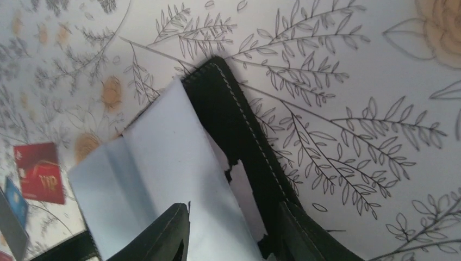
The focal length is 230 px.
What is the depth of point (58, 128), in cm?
18.5
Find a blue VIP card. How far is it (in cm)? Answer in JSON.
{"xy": [16, 201], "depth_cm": 24.5}
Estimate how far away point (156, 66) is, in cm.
12.6
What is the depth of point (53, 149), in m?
0.19
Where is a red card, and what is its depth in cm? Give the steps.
Position in the image: (36, 156)
Endpoints: (33, 144), (43, 200)
Size in pixels = √((43 − 33)² + (200 − 144)²) = 57 px
Real size ≈ 5.3 cm
Distance from the camera = focal length × real size ÷ size in pixels = 230 × 5.3 ÷ 57 = 21.4 cm
